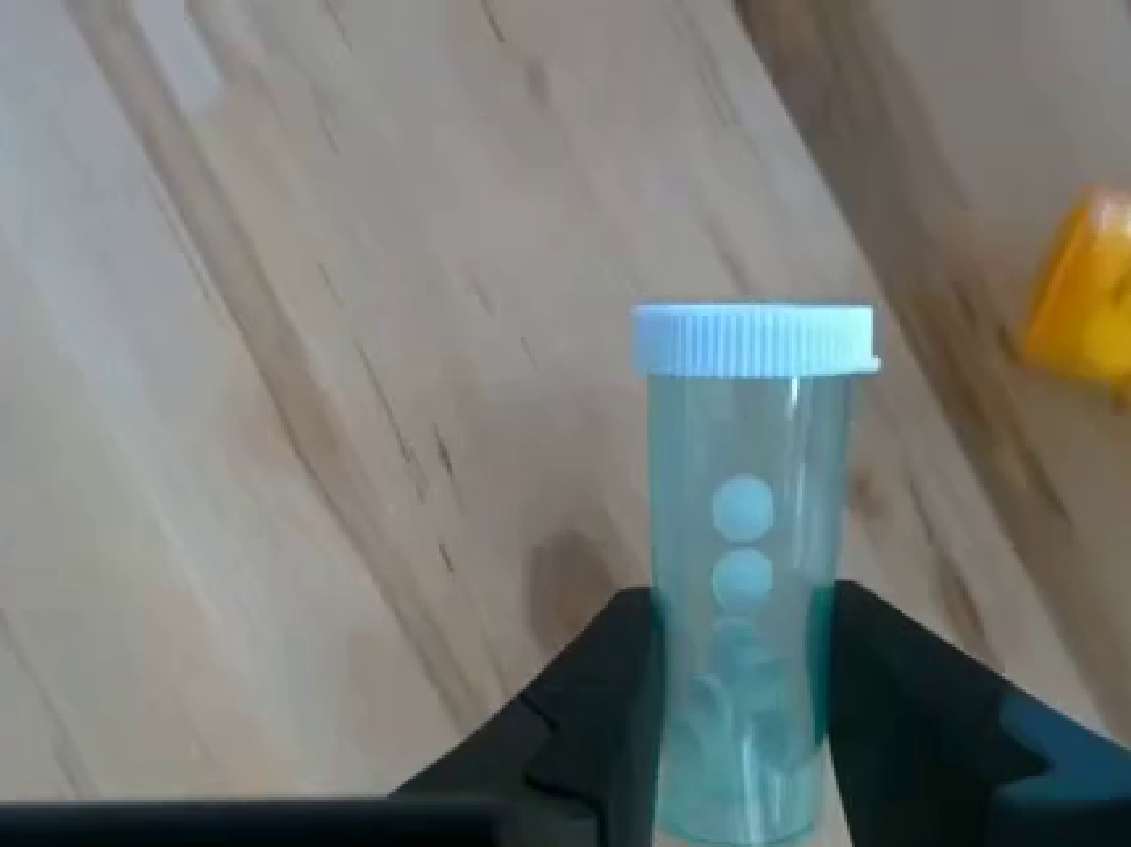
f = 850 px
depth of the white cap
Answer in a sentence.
Measured from the camera, the white cap is 8.8 cm away.
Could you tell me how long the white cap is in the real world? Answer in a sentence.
Tip to tip, the white cap measures about 2.6 cm.
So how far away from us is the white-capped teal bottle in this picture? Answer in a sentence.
The distance from the camera to the white-capped teal bottle is 8.7 cm.
